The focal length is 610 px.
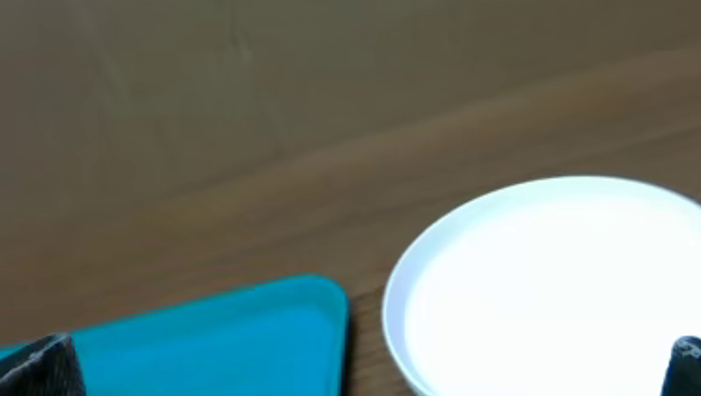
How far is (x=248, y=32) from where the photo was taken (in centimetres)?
60.0

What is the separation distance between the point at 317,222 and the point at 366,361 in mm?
175

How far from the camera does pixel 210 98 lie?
638mm

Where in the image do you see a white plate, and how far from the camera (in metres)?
(572,301), 0.338 metres

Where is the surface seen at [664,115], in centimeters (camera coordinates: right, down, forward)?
(24.7, -6.5, 46.4)

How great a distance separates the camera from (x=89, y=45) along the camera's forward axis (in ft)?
2.027

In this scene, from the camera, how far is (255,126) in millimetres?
651

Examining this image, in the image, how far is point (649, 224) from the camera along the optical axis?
343mm

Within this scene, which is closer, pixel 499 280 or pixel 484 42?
pixel 499 280

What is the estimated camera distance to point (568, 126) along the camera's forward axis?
0.503 meters

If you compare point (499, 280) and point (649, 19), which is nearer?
point (499, 280)

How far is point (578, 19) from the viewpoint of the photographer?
1.879 feet

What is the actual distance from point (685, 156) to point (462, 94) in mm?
248

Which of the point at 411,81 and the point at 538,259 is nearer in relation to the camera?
the point at 538,259

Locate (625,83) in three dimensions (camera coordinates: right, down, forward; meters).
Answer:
(0.247, -0.103, 0.531)

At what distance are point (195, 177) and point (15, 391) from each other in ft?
2.032

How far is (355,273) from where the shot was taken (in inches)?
17.38

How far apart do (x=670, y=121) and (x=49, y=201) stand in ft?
2.133
